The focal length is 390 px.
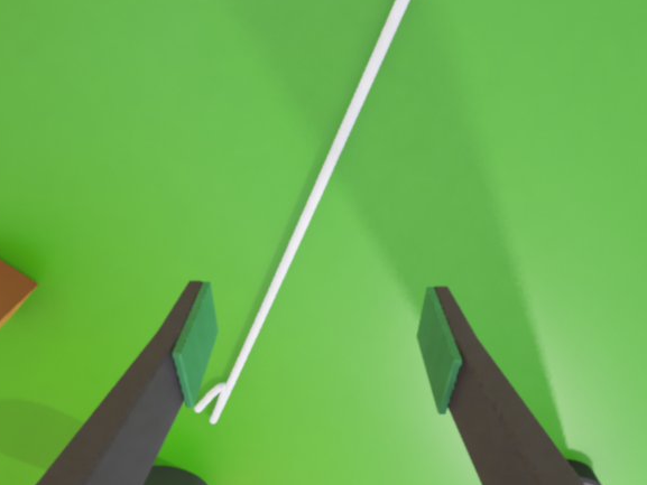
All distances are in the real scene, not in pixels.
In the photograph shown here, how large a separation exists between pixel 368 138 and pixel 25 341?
30.2 cm

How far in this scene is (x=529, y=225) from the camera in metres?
0.25

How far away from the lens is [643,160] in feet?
0.75

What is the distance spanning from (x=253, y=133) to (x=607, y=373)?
331 millimetres

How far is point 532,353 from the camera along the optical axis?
12.04 inches

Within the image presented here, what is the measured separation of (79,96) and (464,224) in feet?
0.77

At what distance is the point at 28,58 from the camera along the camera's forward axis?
0.20 meters

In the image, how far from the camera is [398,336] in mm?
296

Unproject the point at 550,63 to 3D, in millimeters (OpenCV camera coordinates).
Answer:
(115, -91, 203)

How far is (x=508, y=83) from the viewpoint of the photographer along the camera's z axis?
20.8 centimetres

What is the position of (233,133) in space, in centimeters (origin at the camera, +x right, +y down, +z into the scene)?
(-5.1, -6.1, 21.9)

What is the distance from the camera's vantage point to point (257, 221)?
9.70 inches

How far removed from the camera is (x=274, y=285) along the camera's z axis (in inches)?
10.42

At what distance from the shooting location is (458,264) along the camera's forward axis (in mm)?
264

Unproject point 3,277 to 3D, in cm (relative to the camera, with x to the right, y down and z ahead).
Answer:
(-21.2, 2.3, 25.3)

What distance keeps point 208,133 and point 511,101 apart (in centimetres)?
16.6
